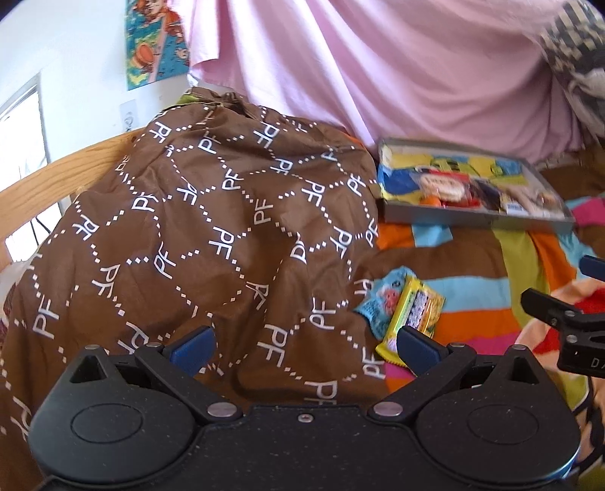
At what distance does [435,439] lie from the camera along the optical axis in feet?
0.151

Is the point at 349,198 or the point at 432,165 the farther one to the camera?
the point at 432,165

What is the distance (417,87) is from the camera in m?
0.480

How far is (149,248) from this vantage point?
22.7cm

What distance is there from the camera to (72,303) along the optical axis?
167mm

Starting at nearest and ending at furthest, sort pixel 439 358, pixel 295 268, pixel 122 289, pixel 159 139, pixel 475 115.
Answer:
pixel 439 358, pixel 122 289, pixel 295 268, pixel 159 139, pixel 475 115

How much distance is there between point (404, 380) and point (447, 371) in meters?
0.183

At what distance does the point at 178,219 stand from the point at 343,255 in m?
0.193

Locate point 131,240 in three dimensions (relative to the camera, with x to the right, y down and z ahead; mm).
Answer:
(-159, -18, 223)

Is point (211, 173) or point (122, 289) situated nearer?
point (122, 289)

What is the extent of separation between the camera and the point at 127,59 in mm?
512

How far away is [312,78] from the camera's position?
47.6 centimetres

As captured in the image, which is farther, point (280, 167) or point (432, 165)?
point (432, 165)

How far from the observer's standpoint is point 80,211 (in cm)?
21.9

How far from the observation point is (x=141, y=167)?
0.935ft

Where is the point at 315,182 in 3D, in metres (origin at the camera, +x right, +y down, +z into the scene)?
(0.013, -0.099, 0.353)

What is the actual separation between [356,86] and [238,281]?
0.462 m

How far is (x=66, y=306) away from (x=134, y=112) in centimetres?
68.4

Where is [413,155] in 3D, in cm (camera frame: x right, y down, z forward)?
(22.9, -22.3, 54.2)

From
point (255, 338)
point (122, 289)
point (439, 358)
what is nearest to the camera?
point (439, 358)

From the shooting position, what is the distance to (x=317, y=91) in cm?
49.3

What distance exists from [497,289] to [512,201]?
0.521ft

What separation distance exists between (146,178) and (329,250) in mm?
224
